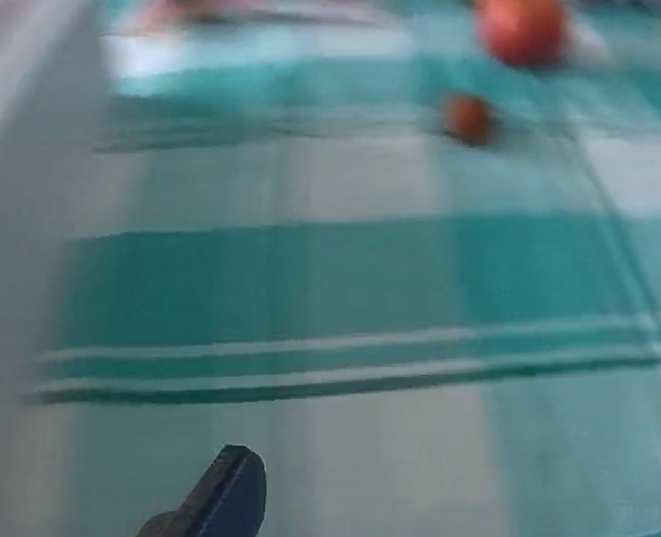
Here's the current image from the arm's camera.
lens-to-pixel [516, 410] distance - 8.9 inches
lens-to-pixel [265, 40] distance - 17.6 inches
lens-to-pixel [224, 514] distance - 3.8 inches
